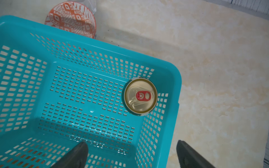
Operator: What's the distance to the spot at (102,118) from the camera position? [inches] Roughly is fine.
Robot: 10in.
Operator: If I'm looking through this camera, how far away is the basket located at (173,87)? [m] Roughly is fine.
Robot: 0.17m.
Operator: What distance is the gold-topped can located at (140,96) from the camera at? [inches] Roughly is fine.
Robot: 6in.
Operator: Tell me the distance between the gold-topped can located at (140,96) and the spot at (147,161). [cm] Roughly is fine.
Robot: 13cm.
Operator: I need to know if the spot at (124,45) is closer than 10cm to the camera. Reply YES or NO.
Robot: NO.
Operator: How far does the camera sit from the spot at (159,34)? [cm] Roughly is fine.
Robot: 28cm.
